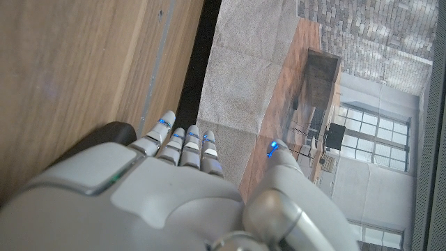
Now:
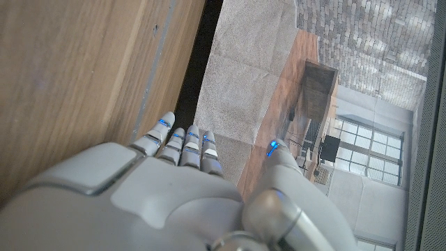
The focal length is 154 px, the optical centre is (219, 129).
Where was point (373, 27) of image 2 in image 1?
[376, 12]
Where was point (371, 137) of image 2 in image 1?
[377, 124]
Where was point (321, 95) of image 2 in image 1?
[325, 83]
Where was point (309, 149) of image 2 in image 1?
[314, 137]
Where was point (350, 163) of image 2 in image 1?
[356, 150]
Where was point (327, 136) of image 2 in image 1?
[331, 124]
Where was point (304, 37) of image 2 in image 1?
[306, 26]
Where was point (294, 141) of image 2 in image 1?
[299, 130]
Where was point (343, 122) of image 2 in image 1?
[347, 109]
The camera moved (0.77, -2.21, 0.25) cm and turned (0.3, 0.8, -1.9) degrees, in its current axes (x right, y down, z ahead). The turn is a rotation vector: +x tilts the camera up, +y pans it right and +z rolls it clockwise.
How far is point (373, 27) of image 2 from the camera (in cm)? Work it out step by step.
Same point in image 1: (376, 12)
Lens distortion: small, but non-square pixels can throw off triangulation
Estimated depth: about 54.5 cm
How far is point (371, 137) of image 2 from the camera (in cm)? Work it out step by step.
Same point in image 1: (377, 124)
Lens distortion: small
With the camera's turn undone = (377, 124) rotated by (-0.3, -0.8, 1.9) degrees = (373, 130)
Shift in y = 130 - 137 = -7 px, too small to triangulate
Estimated depth: about 53.0 cm
